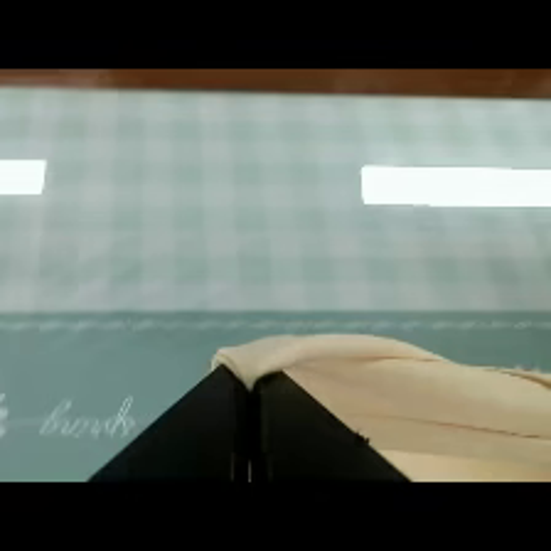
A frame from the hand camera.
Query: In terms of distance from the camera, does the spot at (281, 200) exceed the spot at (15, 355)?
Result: yes
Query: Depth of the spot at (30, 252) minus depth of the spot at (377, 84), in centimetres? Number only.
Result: -18.3
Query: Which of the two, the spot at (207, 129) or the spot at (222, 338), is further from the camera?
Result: spot at (207, 129)
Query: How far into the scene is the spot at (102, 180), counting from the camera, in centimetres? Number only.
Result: 75.6
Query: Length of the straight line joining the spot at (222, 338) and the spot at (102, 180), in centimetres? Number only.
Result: 26.8
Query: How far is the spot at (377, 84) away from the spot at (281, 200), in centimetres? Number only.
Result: 26.8
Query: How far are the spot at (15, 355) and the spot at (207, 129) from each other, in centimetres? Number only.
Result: 39.1
